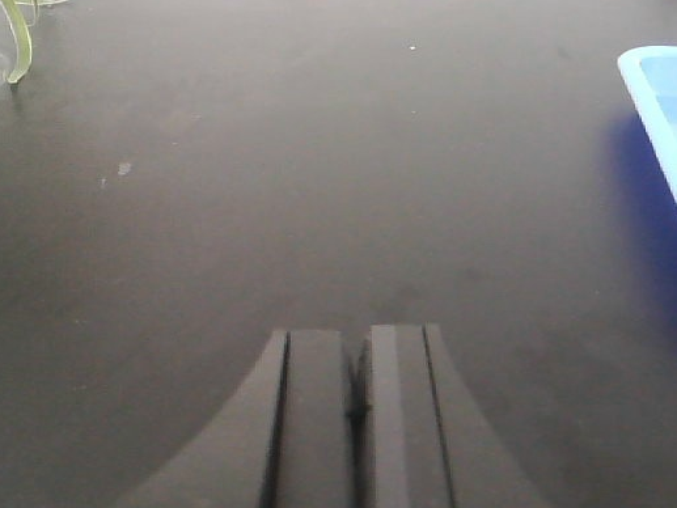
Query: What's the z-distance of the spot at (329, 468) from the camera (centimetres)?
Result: Depth: 8.6 centimetres.
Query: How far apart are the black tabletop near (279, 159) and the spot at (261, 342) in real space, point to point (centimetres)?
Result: Approximately 15.7 centimetres.
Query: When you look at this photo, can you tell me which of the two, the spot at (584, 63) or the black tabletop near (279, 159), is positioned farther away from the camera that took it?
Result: The spot at (584, 63), by depth.
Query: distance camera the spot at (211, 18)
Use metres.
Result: Somewhere near 0.621 metres.
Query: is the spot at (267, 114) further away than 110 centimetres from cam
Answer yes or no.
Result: no
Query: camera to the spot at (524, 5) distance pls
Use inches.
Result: 24.4 inches or so.
